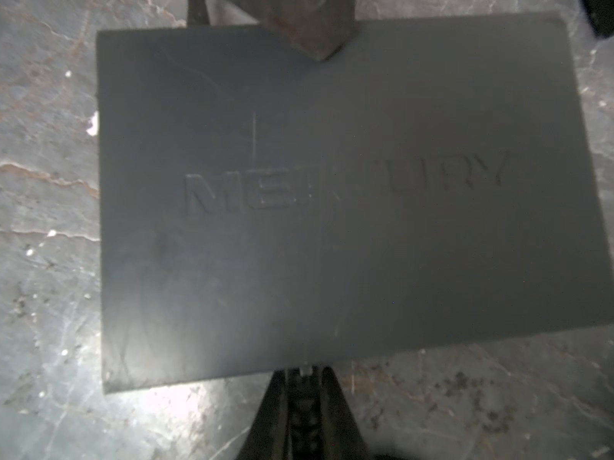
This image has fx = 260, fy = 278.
Q: Estimate how far from the lens point column 34, row 324 is.
A) 0.053 meters B) 0.094 meters
A: B
Q: For this image, determine the depth of point column 408, row 194.
A) 0.090 meters B) 0.056 meters C) 0.021 meters D) 0.034 meters
A: A
Q: Is distance camera to point column 597, row 170 smaller than 0.07 meters?
A) No B) Yes
A: A
Q: depth from camera for point column 418, row 371
A) 0.025 meters B) 0.102 meters C) 0.206 meters D) 0.051 meters
A: B
Q: For this image, determine the depth of point column 591, row 258.
A) 0.052 meters B) 0.288 meters C) 0.092 meters D) 0.163 meters
A: C
Q: Estimate how far from the lens point column 71, row 427 is.
A) 0.092 meters B) 0.171 meters
A: A
Q: Where along the depth axis is point column 32, row 301, counting from the camera?
A) 0.095 meters B) 0.054 meters
A: A
